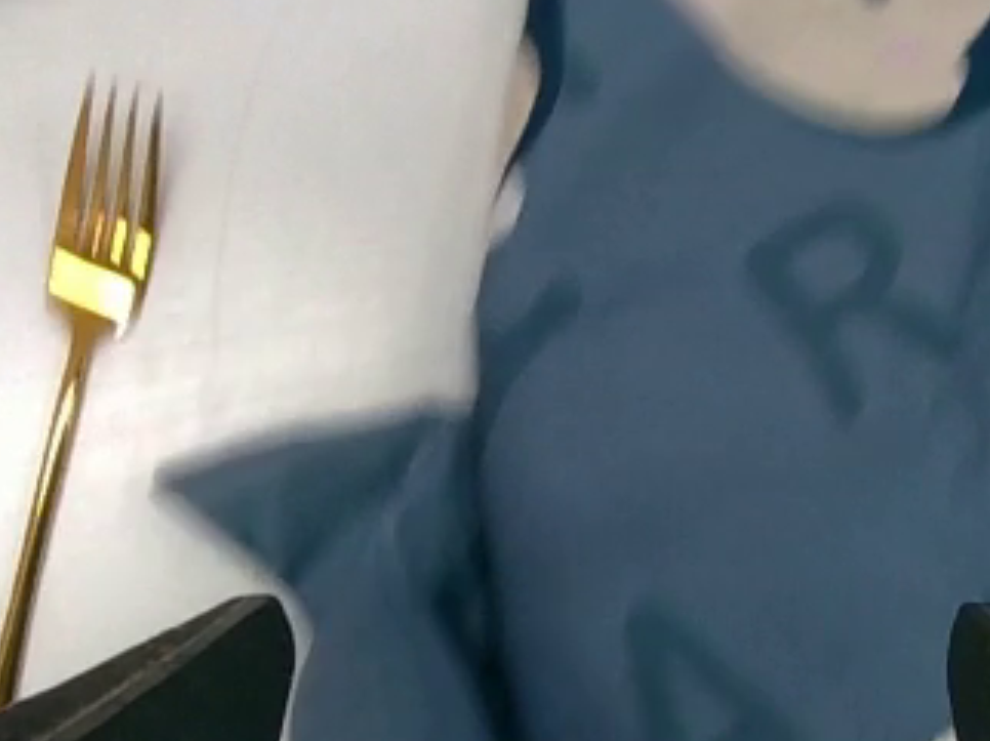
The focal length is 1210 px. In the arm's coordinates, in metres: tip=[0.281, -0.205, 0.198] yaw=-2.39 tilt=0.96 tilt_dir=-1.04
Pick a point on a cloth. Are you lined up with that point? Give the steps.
Cloth: at (973, 84)
Where the gripper would land if it went straight down: (447, 576)
Offset right in the picture ≈ 0.161 m
Offset up in the picture ≈ 0.152 m
Picture right, in the arm's axes = (cos(yaw), sin(yaw)) = (cos(-2.39), sin(-2.39)) = (-0.731, -0.683)
Picture up, in the arm's axes = (-sin(yaw), cos(yaw)) = (0.683, -0.731)
Move = offset right × picture right + offset up × picture up = 0.161 × (-0.731, -0.683) + 0.152 × (0.683, -0.731) = (-0.014, -0.221) m
Target = tip + move = (0.281, -0.205) + (-0.014, -0.221) = (0.267, -0.426) m
Length of the move = √((-0.014)² + (-0.221)²) = 0.221 m
Lined up (within 0.02 m)? 0.221 ≥ 0.02, so no
